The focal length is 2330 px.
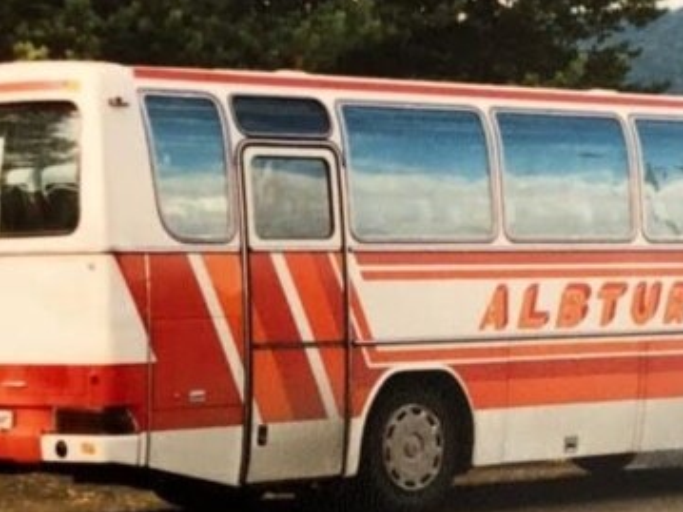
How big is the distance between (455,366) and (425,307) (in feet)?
1.66

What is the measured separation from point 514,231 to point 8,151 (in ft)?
12.7

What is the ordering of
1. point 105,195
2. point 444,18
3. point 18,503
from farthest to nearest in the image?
point 444,18
point 18,503
point 105,195

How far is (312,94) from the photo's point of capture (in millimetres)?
15541

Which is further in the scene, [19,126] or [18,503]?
[18,503]

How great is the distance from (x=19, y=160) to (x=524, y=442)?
14.1ft

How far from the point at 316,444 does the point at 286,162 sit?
6.06ft

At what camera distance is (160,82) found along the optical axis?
14.6m

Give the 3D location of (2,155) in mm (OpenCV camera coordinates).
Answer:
(-2153, -641, 14845)

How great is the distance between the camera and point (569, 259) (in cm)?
1707

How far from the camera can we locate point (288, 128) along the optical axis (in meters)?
15.3

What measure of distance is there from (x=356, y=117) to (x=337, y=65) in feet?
17.9

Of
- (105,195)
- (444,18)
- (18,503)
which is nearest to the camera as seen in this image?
(105,195)

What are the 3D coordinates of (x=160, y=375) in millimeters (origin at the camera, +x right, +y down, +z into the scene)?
(-1105, 733, 14274)

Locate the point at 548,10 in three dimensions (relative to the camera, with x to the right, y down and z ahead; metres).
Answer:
(2.08, -2.47, 23.39)

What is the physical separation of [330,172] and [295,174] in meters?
0.30

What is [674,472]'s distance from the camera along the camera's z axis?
66.8 feet

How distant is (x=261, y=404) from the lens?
14846 mm

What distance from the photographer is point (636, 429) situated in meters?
17.5

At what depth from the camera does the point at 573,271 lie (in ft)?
56.1

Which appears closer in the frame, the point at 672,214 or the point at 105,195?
the point at 105,195

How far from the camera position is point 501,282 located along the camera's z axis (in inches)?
651

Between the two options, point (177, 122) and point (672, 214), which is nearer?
point (177, 122)
